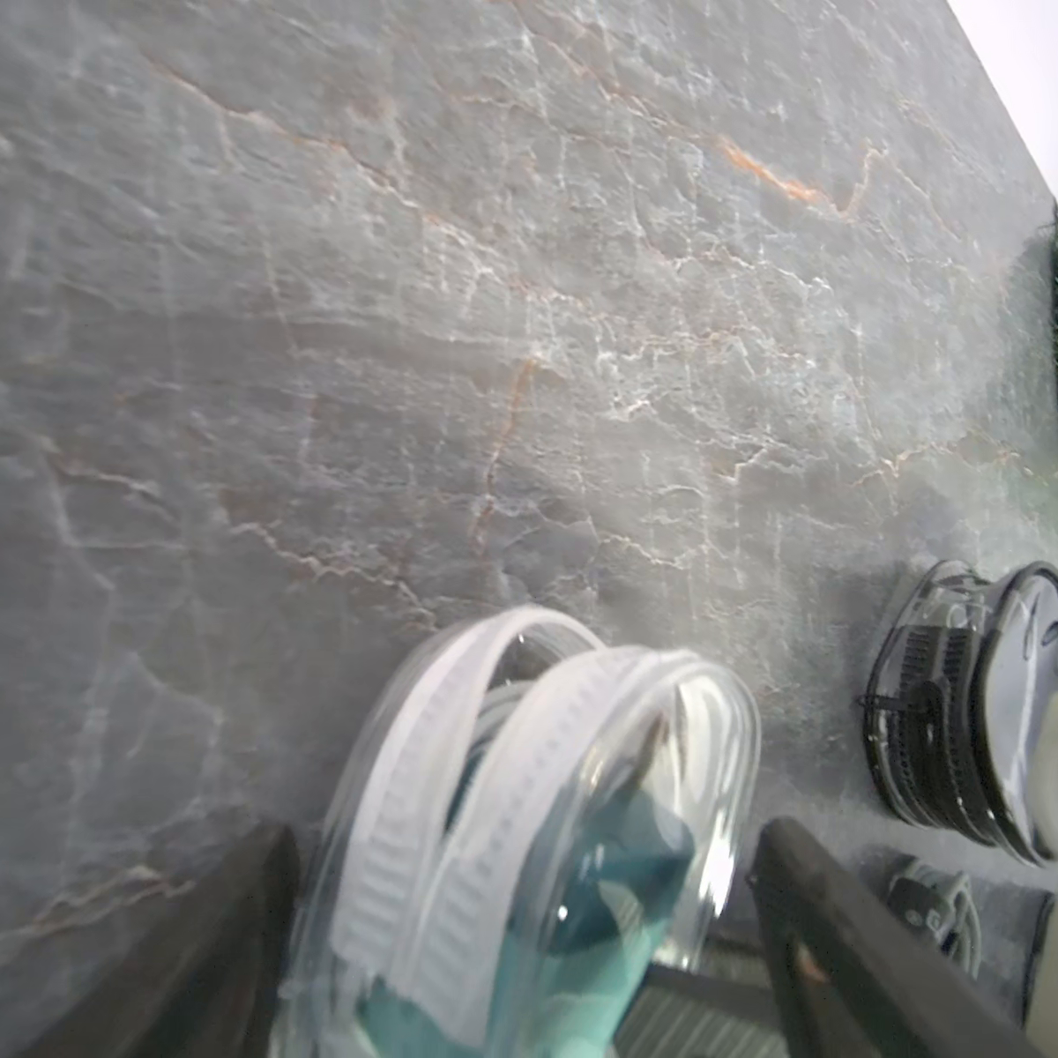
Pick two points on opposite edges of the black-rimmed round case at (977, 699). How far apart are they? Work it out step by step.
Physical size ≈ 8.6 cm
Edge pixels: (941, 828), (1014, 571)
Size in pixels = √((1014 − 941)² + (828 − 571)²) = 267 px
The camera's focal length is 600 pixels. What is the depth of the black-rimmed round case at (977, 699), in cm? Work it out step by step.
Depth = focal length × physical size / size in pixels = 600 × 8.6 / 267 = 19.3 cm
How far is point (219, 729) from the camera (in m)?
0.10
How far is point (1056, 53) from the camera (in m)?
0.33
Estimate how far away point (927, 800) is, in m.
0.20
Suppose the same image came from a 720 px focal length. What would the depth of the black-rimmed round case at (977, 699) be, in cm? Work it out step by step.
Depth = focal length × physical size / size in pixels = 720 × 8.6 / 267 = 23.2 cm
